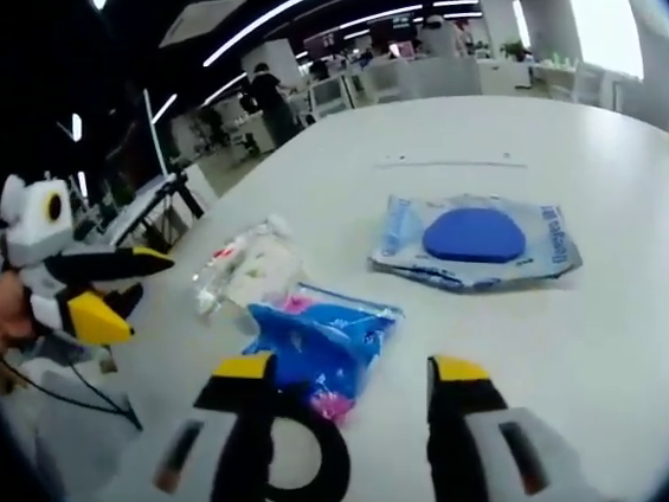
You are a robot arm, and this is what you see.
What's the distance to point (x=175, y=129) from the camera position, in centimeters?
443.8 cm

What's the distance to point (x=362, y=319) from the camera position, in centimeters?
21.4 cm

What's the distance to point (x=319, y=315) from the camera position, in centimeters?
23.4 cm

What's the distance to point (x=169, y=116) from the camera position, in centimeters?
421.0 cm

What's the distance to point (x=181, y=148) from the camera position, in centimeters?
468.4 cm

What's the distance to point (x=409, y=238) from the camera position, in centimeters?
26.4 cm

